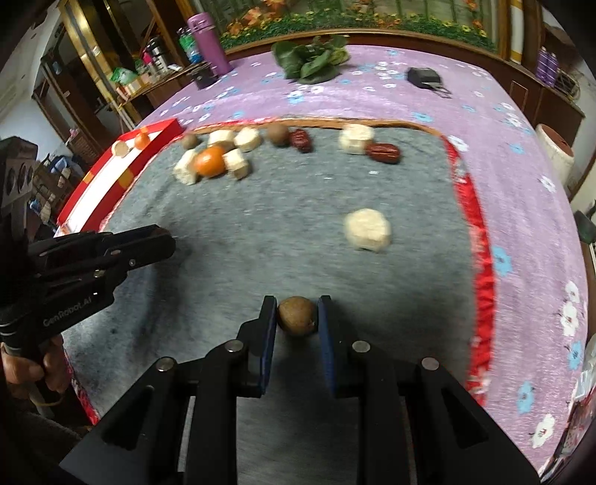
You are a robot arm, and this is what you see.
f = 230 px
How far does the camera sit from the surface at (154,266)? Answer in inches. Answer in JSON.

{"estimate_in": 6.9}

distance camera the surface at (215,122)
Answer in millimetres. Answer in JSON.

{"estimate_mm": 302}

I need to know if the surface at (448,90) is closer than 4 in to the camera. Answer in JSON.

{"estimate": false}

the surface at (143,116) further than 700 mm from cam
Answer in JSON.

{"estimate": true}

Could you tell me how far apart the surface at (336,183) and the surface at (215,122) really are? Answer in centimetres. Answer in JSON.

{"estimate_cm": 24.5}

